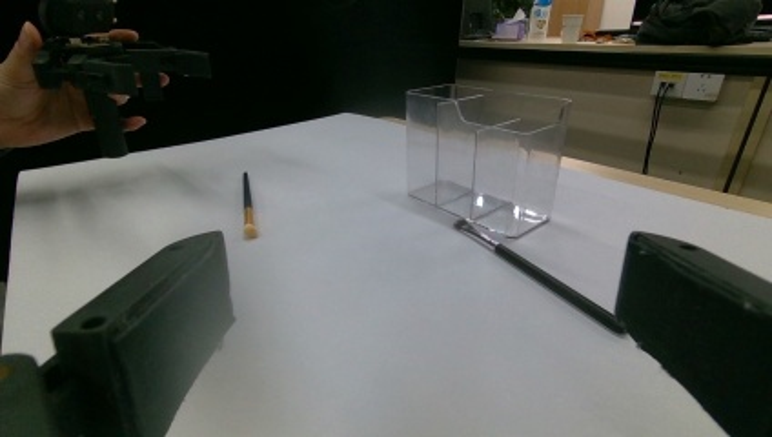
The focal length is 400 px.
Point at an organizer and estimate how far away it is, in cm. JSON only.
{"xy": [487, 133], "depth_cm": 29.3}
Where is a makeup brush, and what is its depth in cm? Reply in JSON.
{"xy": [250, 224], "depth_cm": 32.5}
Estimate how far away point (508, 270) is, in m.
0.270
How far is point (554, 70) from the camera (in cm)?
148.2
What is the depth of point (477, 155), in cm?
30.7
